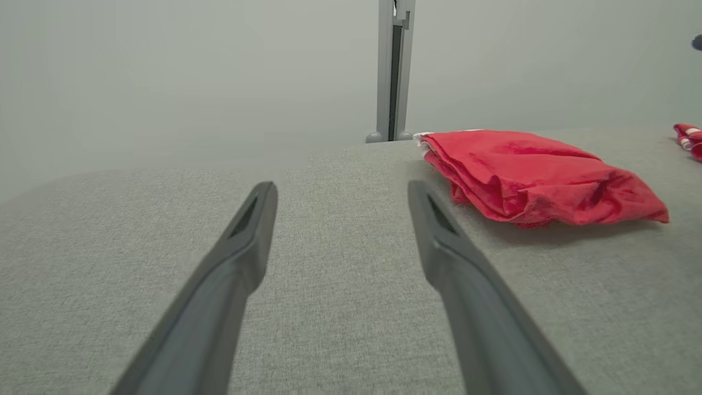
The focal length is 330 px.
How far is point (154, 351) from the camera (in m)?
0.053
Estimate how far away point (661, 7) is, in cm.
71.7
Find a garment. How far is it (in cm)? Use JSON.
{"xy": [539, 177], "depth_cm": 25.5}
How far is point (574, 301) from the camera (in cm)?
21.3
